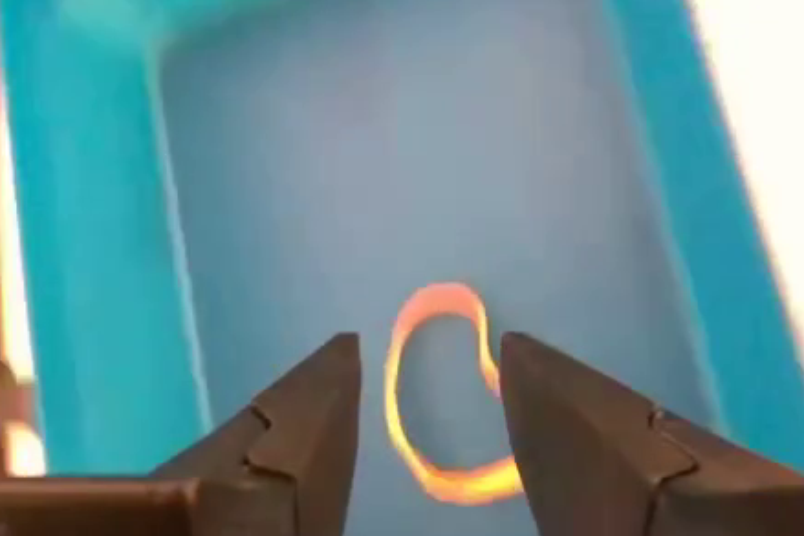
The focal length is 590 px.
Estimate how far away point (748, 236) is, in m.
0.163
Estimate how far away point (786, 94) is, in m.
0.168
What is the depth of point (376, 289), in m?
0.202
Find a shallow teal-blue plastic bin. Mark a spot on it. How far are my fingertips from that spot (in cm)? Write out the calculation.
Where the fingertips would meet: pixel (427, 354), depth ~ 10.9 cm
Shallow teal-blue plastic bin: pixel (350, 112), depth ~ 21.2 cm
Ahead = object depth - fingertip depth = 21.2 - 10.9 = 10.3 cm
Right of the fingertips ~ -1.8 cm
Down from the fingertips ~ -6.9 cm
Straight-line distance = sqrt(ahead**2 + right**2 + down**2) = sqrt(10.3**2 + (-1.8)**2 + (-6.9)**2) = 12.5 cm
